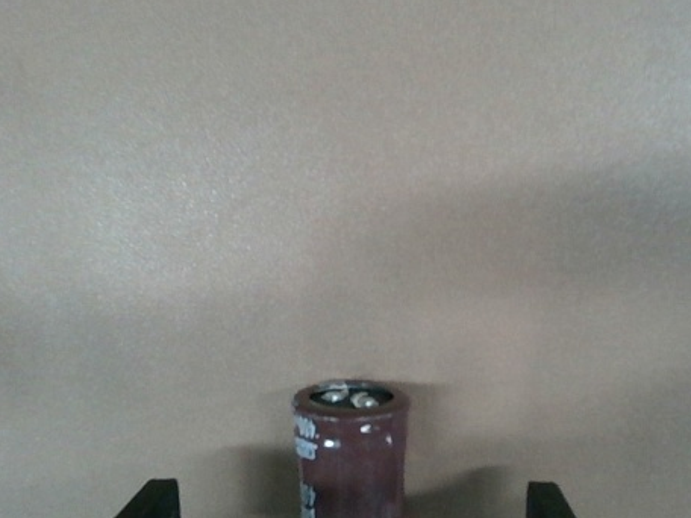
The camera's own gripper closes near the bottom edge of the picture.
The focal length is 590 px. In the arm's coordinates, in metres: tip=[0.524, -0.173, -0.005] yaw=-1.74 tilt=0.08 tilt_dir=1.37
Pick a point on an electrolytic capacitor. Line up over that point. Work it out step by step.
Electrolytic capacitor: pixel (349, 421)
Going straight down, the gripper lands at: (352, 513)
Gap right in the picture ≈ 0.003 m
Gap up in the picture ≈ 0.034 m
Picture right, in the arm's axes = (cos(yaw), sin(yaw)) = (cos(-1.74), sin(-1.74)) = (-0.168, -0.986)
Picture up, in the arm's axes = (-sin(yaw), cos(yaw)) = (0.986, -0.168)
Move = gap right × picture right + gap up × picture up = 0.003 × (-0.168, -0.986) + 0.034 × (0.986, -0.168) = (0.033, -0.009) m
Target = tip + move = (0.524, -0.173) + (0.033, -0.009) = (0.557, -0.182) m
Length of the move = √(0.033² + (-0.009)²) = 0.034 m
Lined up before the move (within 0.02 m)? 0.034 ≥ 0.02, so no
